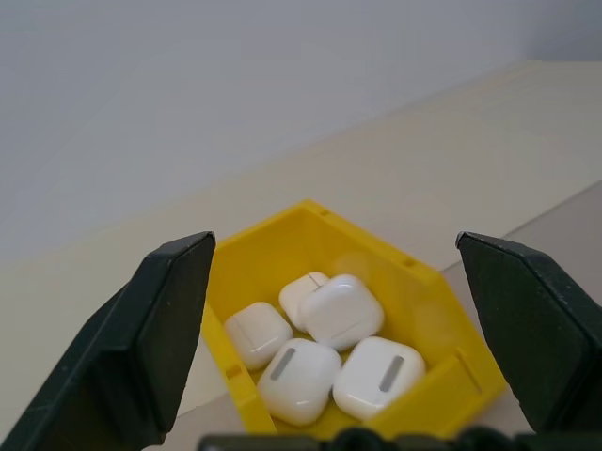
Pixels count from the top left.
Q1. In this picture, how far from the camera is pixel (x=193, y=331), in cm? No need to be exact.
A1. 8

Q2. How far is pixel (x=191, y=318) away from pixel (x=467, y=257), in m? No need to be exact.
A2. 0.07

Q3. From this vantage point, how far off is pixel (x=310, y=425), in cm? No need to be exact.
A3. 20

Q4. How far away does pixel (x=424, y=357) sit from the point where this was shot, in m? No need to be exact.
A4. 0.21

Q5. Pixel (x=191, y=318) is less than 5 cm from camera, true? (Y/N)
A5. N

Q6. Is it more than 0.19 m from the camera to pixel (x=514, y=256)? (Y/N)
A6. N

